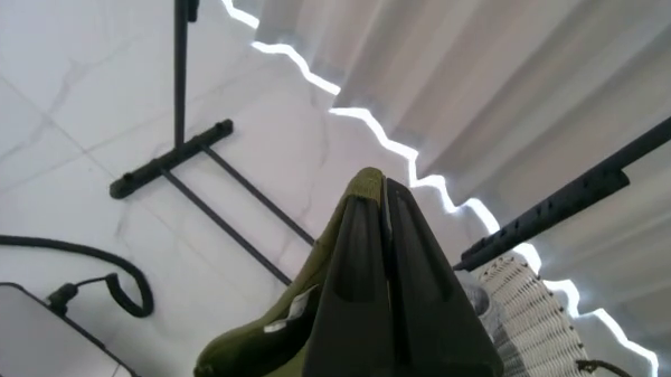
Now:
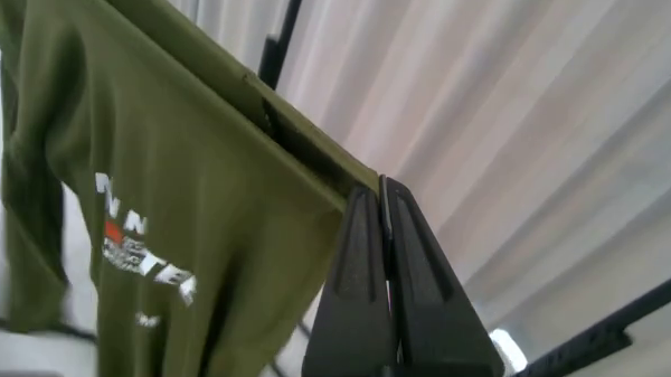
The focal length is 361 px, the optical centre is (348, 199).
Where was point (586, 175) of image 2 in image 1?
[572, 24]
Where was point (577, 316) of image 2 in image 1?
[549, 177]
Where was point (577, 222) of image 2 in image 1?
[558, 80]
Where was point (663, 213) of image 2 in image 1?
[648, 61]
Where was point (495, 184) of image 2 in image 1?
[473, 45]
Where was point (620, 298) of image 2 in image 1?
[591, 155]
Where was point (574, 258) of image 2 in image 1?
[551, 120]
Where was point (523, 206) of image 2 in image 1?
[502, 68]
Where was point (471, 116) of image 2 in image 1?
out of view
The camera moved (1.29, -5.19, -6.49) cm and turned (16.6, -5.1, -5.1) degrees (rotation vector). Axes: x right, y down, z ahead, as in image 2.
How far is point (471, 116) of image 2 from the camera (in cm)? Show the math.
Same point in image 1: out of view, so can't triangulate
Estimated depth ≈ 117.1 cm
